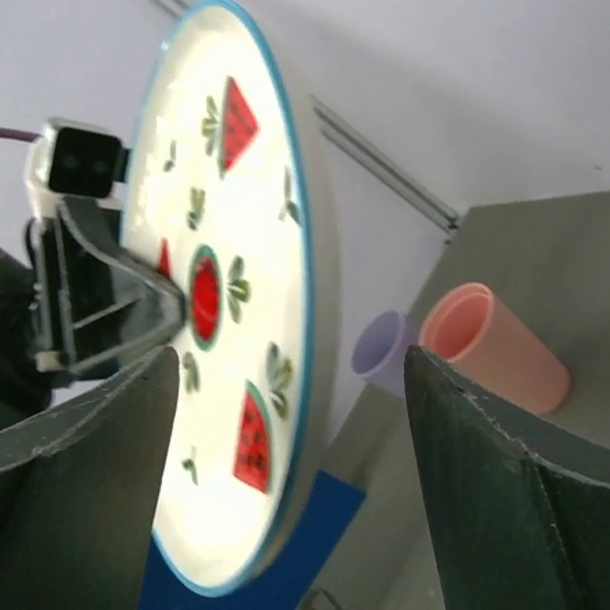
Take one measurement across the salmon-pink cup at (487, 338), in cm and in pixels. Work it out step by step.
Physical size ≈ 14.7 cm
Opposite edges: (437, 304), (568, 392)
Apparent size = √((568 - 437)² + (392 - 304)²) = 158 px
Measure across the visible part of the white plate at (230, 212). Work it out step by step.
Physical size ≈ 17.5 cm
Opposite edges: (204, 2), (265, 565)
Apparent size = √((265 - 204)² + (565 - 2)²) = 566 px
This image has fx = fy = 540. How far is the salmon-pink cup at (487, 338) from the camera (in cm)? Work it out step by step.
Depth = focal length × physical size / apparent size = 540 × 14.7 / 158 = 50.2 cm
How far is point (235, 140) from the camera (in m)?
0.185
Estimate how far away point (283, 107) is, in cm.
12.5
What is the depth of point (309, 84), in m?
0.799
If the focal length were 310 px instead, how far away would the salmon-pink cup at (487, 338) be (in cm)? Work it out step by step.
Depth = focal length × physical size / apparent size = 310 × 14.7 / 158 = 28.8 cm
